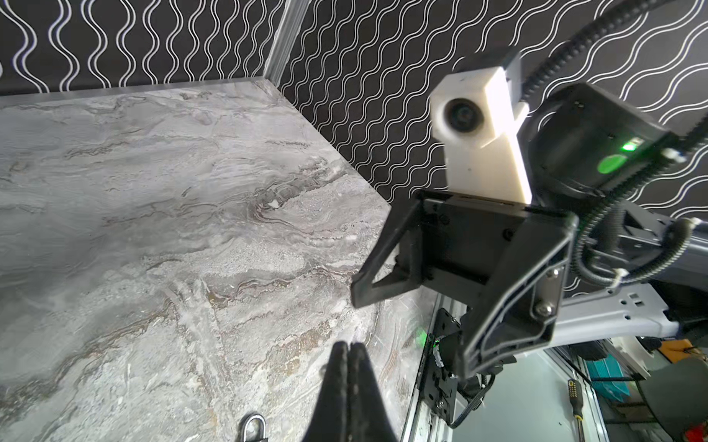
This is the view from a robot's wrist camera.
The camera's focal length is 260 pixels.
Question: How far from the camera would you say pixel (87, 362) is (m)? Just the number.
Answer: 0.266

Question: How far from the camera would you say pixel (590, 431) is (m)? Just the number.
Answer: 0.663

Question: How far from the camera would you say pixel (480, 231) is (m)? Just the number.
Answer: 0.162

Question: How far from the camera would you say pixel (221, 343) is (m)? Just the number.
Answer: 0.337

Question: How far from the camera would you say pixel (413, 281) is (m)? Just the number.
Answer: 0.194

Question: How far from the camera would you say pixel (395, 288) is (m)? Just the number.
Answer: 0.180

